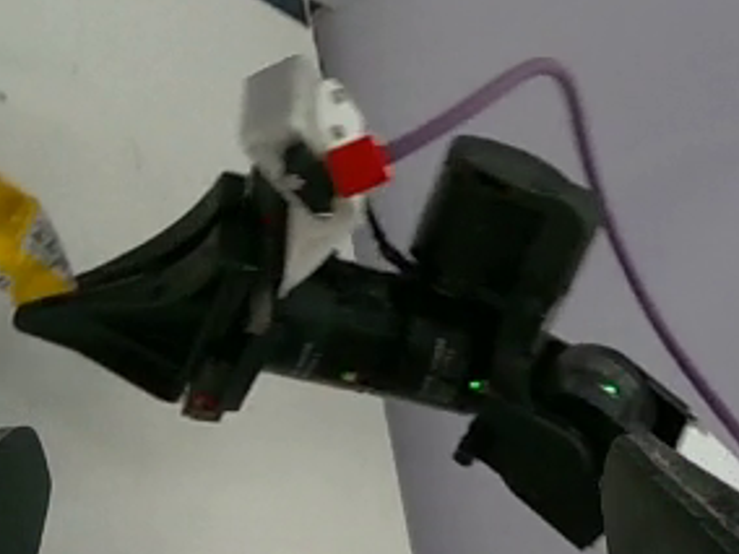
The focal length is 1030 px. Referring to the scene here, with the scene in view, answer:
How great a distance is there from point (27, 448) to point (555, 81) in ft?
2.656

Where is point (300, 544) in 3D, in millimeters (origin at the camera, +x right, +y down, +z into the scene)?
(-49, 191, 718)

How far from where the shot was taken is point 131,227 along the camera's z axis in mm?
657

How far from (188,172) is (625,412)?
40.4 cm

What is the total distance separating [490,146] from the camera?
42.2 cm

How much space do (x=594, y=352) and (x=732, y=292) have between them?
1.305 feet

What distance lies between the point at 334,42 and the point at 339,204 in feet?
2.236

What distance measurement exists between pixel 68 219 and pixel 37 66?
9.7 cm

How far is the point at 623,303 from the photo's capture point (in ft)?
2.785

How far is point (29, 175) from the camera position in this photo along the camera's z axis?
1.940 ft

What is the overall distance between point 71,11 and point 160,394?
1.060 feet

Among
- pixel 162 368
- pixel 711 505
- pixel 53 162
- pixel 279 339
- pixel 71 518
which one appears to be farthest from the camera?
pixel 53 162

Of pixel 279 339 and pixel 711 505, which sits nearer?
pixel 711 505

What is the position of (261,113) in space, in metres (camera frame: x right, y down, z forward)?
(-0.039, -0.059, 0.372)

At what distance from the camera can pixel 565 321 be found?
0.872 m

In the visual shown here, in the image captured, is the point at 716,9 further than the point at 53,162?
Yes

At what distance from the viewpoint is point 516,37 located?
0.927 metres

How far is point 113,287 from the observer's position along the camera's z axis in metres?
0.428

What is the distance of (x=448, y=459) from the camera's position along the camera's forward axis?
905mm

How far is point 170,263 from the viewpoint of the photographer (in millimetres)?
422

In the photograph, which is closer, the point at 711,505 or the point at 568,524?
the point at 711,505

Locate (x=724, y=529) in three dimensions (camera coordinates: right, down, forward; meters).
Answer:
(0.036, 0.025, 0.101)

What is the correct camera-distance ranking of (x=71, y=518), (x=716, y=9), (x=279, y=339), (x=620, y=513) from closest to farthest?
(x=620, y=513) < (x=279, y=339) < (x=71, y=518) < (x=716, y=9)
